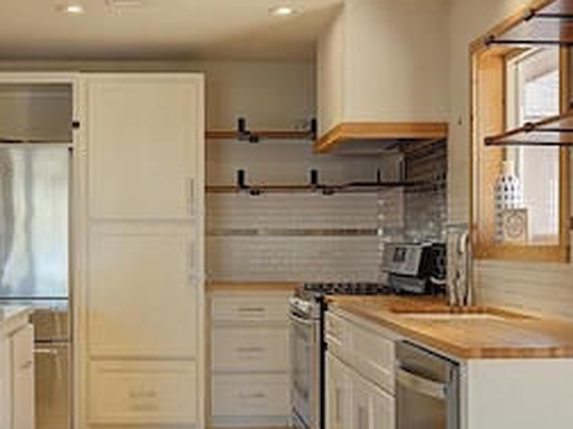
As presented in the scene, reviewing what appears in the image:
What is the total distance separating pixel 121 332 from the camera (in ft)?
16.8

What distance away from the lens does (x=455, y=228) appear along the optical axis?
3.99m

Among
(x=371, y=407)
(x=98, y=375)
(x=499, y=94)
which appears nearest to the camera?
(x=371, y=407)

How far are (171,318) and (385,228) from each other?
157cm

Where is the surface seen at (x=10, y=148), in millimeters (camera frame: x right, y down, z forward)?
(-1621, -385, 4996)

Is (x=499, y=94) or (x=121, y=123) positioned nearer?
(x=499, y=94)

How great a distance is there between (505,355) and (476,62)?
2.08m

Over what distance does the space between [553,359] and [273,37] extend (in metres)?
3.29

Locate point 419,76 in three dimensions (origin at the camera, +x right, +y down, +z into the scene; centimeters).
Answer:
(67, -71, 456)

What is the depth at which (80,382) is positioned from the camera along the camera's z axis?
5053mm

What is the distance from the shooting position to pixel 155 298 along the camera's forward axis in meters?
5.14

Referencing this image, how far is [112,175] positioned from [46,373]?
1.22 m

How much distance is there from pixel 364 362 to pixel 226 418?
2131mm

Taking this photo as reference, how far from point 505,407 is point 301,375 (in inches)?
95.2

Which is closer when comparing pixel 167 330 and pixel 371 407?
pixel 371 407

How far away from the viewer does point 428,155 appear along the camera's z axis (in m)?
5.02

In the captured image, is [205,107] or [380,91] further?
[205,107]

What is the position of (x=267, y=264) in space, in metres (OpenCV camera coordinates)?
(-0.14, 0.34, 5.83)

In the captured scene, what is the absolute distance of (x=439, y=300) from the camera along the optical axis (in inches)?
166

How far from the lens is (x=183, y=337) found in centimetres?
515

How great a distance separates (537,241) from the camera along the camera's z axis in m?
3.60

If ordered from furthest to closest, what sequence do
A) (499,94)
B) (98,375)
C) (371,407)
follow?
1. (98,375)
2. (499,94)
3. (371,407)

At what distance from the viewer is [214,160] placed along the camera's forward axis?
5.83 metres
